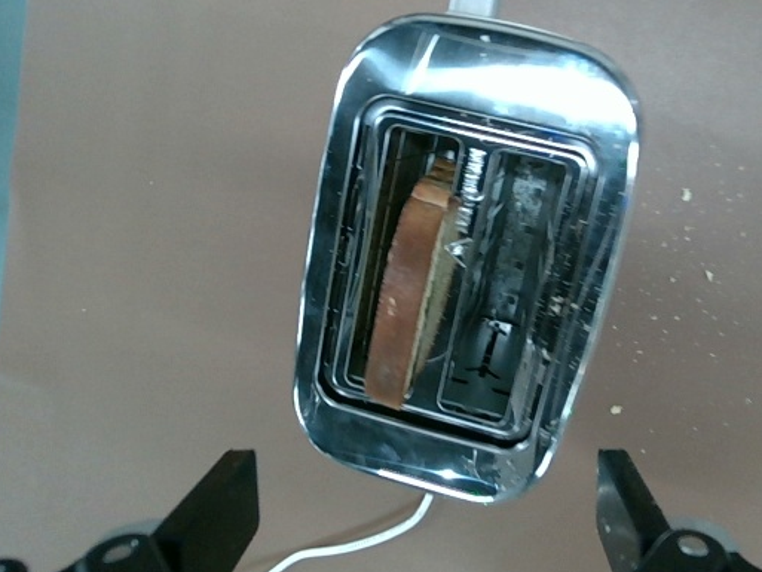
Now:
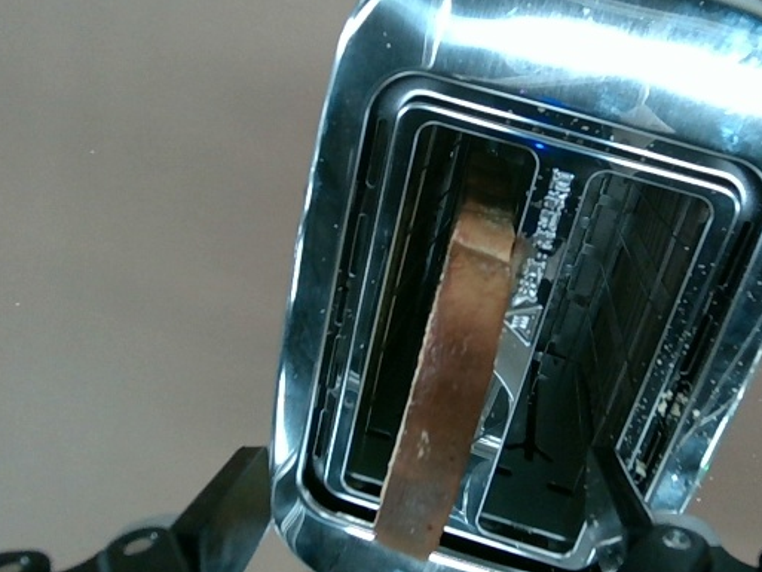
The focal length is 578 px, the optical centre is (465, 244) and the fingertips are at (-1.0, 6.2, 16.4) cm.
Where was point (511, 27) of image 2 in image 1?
[441, 65]
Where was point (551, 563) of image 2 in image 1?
[492, 433]
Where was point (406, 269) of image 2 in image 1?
[387, 232]
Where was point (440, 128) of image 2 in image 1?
[403, 131]
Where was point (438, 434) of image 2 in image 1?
[399, 299]
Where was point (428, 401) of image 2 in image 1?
[393, 279]
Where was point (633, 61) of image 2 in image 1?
[513, 82]
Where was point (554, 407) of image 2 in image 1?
[505, 352]
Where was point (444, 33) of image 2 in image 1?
[403, 70]
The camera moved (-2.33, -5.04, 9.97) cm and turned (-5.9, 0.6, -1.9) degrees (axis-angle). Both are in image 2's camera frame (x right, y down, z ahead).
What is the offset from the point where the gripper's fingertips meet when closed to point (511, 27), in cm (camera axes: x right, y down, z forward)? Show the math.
Same point in image 1: (441, 65)
Lens distortion: small
With the camera's turn undone = (441, 65) rotated by (5.9, -0.6, 1.9) degrees = (441, -4)
Shift in x = 441 − 511 = -70 px
Pixels from centre = 441 − 465 = -24 px
Depth = (focal length × move right − pixels from centre × move ahead) / shift = (578 × (-2.33) − (-24) × 9.97) / (-70) = (-1346.74 − (-239.28)) / (-70) = -1107.46 / (-70) = 15.8 cm
Right of the camera = (x − centre x) × depth / focal length = (511 − 465) × 15.8 / 578 = 1.3 cm
Down from the camera = (y − centre y) × depth / focal length = (27 − 244) × 15.8 / 578 = -5.9 cm
Offset = (right, down, depth) − fingertips = (1.3, -5.9, 15.8) − (-1.0, 6.2, 16.4) = (2.3, -12.1, -0.6) cm
Between the fingers? no
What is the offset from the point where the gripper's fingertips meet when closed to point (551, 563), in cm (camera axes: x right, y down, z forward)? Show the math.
Same point in image 1: (492, 433)
Lens distortion: small
With the camera's turn undone = (492, 433) rotated by (5.9, -0.6, 1.9) degrees = (480, 370)
Shift in y = 370 − 563 = -193 px
Pixels from centre = 370 − 244 = 126 px
Depth = (focal length × move down − pixels from centre × move ahead) / shift = (578 × (-5.04) − 126 × 9.97) / (-193) = (-2913.12 − 1256.22) / (-193) = -4169.34 / (-193) = 21.6 cm
Right of the camera ≈ 3.3 cm
Down from the camera ≈ 12.1 cm
Offset = (right, down, depth) − fingertips = (3.3, 12.1, 21.6) − (-1.0, 6.2, 16.4) = (4.3, 5.9, 5.2) cm
Between the fingers? no
